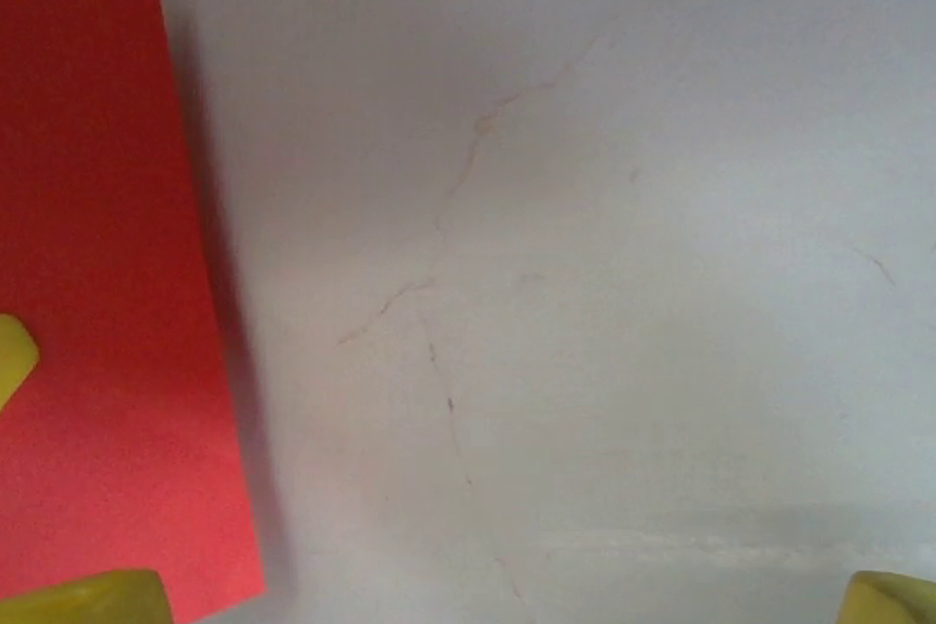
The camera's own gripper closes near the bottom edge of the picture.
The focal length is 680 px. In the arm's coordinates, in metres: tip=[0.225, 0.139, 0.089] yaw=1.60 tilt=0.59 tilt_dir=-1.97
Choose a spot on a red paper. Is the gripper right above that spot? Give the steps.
Red paper: pixel (106, 468)
Going straight down, the gripper lands at: (679, 439)
Gap right in the picture ≈ -0.160 m
Gap up in the picture ≈ -0.024 m
Picture right, in the arm's axes = (cos(yaw), sin(yaw)) = (cos(1.60), sin(1.60)) = (-0.029, 1.000)
Picture up, in the arm's axes = (-sin(yaw), cos(yaw)) = (-1.000, -0.029)
Move = gap right × picture right + gap up × picture up = -0.160 × (-0.029, 1.000) + (-0.024) × (-1.000, -0.029) = (0.029, -0.159) m
Target = tip + move = (0.225, 0.139) + (0.029, -0.159) = (0.254, -0.020) m
Distance to move = √(0.029² + (-0.159)²) = 0.162 m
Lined up (within 0.02 m)? 0.162 ≥ 0.02, so no
